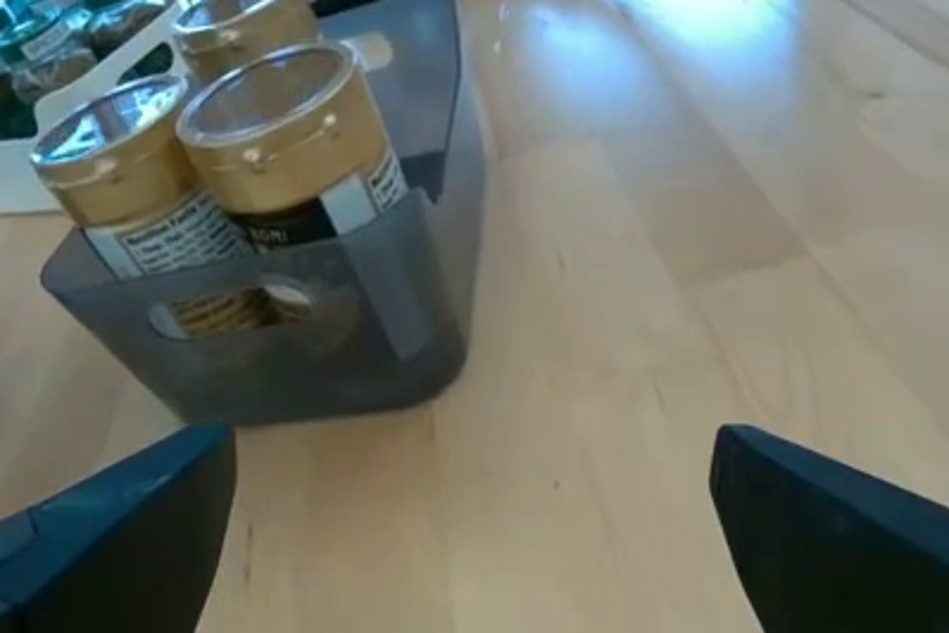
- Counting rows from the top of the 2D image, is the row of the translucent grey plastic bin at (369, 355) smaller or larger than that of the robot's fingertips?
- The row number is smaller for the translucent grey plastic bin at (369, 355).
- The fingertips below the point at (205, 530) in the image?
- No.
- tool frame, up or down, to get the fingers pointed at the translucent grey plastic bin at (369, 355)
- Go down.
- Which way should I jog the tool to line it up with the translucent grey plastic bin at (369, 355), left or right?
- Left for the translucent grey plastic bin at (369, 355).
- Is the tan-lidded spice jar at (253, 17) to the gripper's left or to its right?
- Left for the tan-lidded spice jar at (253, 17).
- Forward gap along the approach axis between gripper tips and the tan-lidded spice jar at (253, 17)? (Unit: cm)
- Approximately 22.1 cm.
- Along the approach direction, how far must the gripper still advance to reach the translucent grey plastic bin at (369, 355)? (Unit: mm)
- Estimated 143 mm.
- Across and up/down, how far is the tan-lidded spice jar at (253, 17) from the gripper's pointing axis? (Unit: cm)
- It's 7.0 cm left and 6.6 cm up in the gripper's frame.
